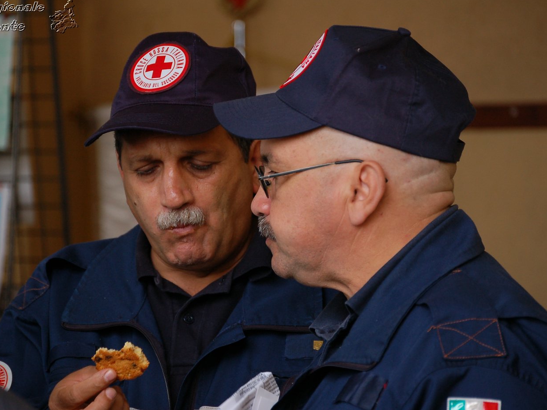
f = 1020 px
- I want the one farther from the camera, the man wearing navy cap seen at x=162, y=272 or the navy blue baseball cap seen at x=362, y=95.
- the man wearing navy cap
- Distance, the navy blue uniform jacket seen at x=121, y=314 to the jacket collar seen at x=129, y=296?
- 3.1 cm
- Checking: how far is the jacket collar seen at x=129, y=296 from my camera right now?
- 125.5 cm
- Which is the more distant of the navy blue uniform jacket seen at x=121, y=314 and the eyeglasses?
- the navy blue uniform jacket
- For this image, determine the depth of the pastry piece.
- 114.4 cm
